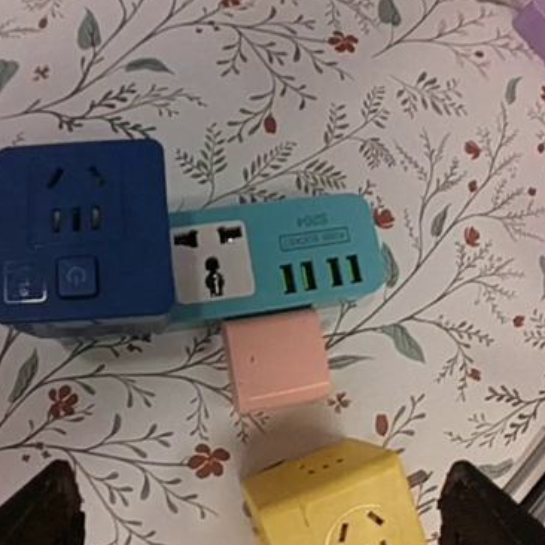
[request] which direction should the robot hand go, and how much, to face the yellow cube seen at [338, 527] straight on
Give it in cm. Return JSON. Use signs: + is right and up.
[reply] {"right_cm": 2.9, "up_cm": -8.2}
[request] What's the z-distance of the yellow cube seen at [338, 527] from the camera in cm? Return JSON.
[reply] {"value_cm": 16.6}
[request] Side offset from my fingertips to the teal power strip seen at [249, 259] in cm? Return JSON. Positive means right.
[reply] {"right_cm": -0.5}
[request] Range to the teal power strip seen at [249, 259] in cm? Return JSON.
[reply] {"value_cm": 22.0}
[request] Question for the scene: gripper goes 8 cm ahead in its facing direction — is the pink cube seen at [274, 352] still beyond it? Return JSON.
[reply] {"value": true}
